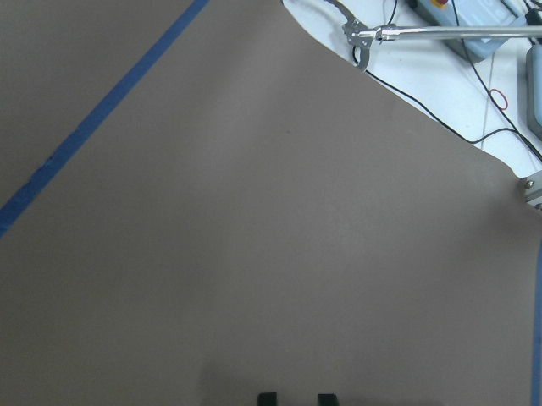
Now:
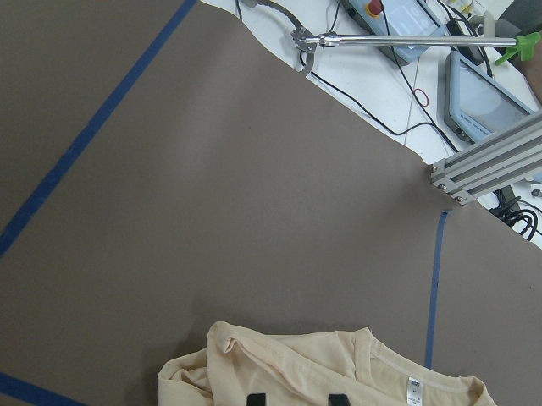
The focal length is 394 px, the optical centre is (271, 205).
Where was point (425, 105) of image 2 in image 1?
[504, 108]
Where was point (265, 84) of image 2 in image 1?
[309, 78]
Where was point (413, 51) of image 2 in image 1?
[488, 45]
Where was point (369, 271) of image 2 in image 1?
[449, 323]
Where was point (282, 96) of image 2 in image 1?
[331, 93]
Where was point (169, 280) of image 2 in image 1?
[172, 338]
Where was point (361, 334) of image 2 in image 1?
out of view
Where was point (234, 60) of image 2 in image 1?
[270, 50]
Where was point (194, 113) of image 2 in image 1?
[217, 114]
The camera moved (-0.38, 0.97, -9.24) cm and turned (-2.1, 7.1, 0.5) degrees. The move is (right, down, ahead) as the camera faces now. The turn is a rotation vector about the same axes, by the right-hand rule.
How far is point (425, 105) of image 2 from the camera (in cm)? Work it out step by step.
In image 1: (504, 108)
Lens distortion: small
Without the rotation = (504, 108) rotated by (2.1, -7.1, -0.5) degrees = (443, 97)
Shift in x = 443 - 425 = 18 px
Pixels from centre = 443 - 271 = 172 px
Depth = (focal length · move right - pixels from centre · move ahead) / shift = (394 · (-0.38) - 172 · (-9.24)) / 18 = (-149.72 - (-1589.28)) / 18 = 1439.56 / 18 = 80.0 cm
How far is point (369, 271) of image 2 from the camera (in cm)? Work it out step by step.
In image 1: (449, 323)
Lens distortion: small
Without the rotation = (449, 323) rotated by (2.1, -7.1, -0.5) degrees = (393, 301)
Shift in y = 301 - 271 = 30 px
Pixels from centre = 301 - 205 = 96 px
Depth = (focal length · move down - pixels from centre · move ahead) / shift = (394 · 0.97 - 96 · (-9.24)) / 30 = (382.18 - (-887.04)) / 30 = 1269.22 / 30 = 42.3 cm
